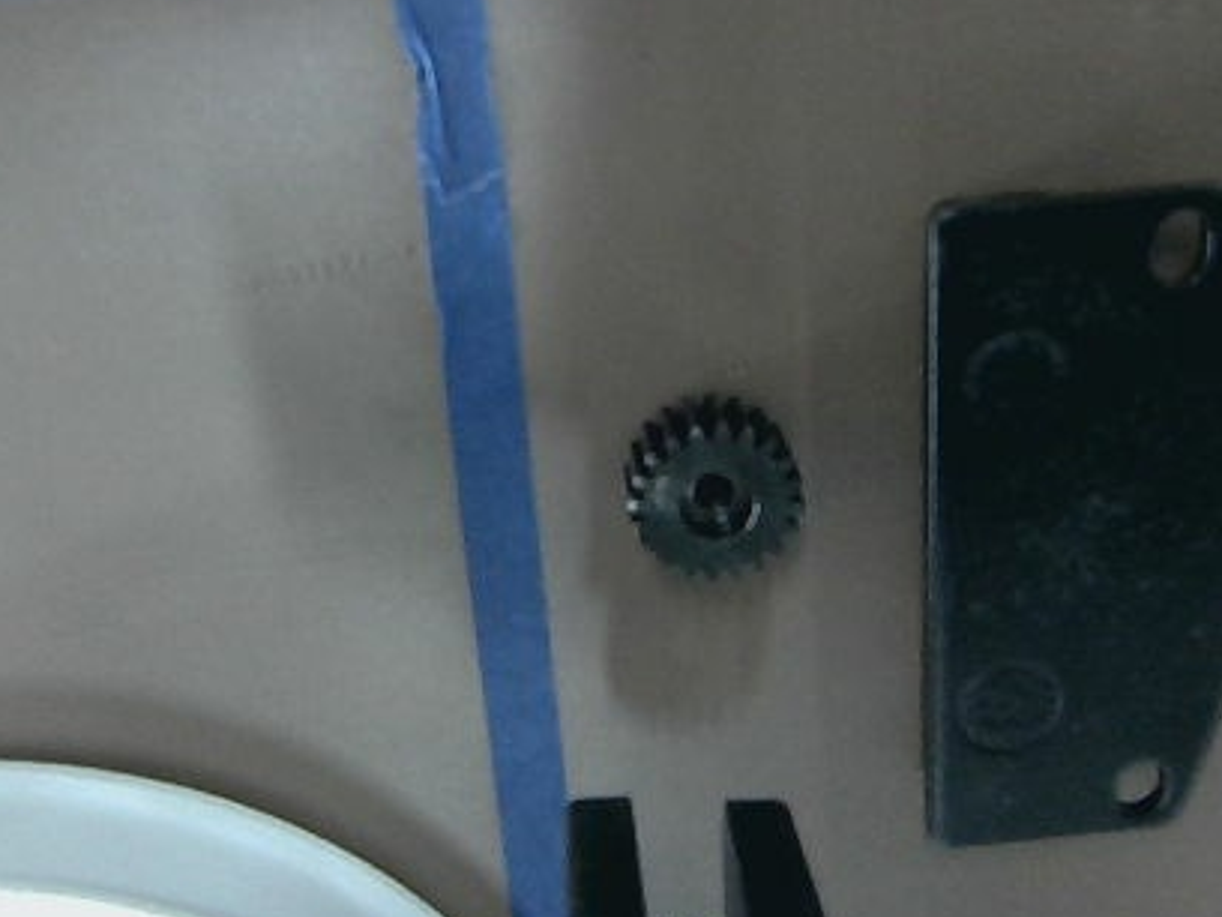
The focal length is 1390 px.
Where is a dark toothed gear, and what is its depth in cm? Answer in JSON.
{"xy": [717, 501], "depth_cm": 17.3}
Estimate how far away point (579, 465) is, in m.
0.179
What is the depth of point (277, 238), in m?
0.167
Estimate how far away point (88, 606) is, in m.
0.184
